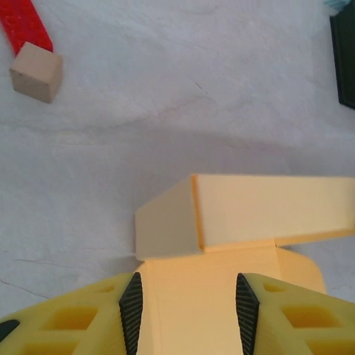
Going by the picture from the wrist, should the gripper shift up or shift down to point at the red brick at (20, 22)?

Up

Tell me the gap between the fingertips and the wooden cube at (37, 72).

21.3 centimetres

Lateral shift needed to align the end effector with the paper box at (272, 199)?

5.3 centimetres to the right

What forward advance puts the fingertips level with the red brick at (20, 22)?

20.8 centimetres

Does the end effector need a leftward or rightward shift to align with the red brick at (20, 22)?

Left

